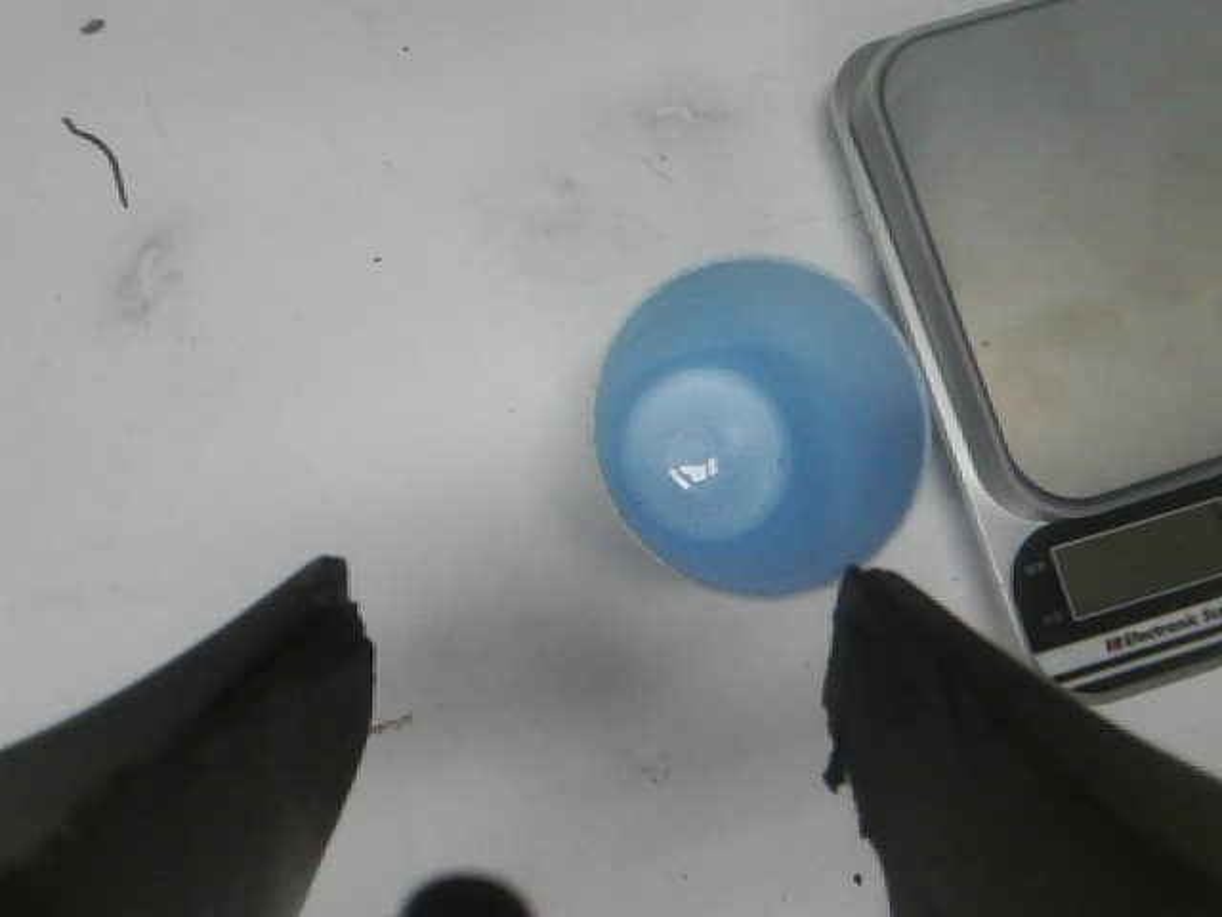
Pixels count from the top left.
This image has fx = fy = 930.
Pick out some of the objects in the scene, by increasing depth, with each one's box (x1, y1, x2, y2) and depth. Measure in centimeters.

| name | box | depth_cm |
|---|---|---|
| silver electronic scale | [834, 0, 1222, 699] | 26.4 |
| blue plastic cup | [594, 258, 928, 594] | 28.7 |

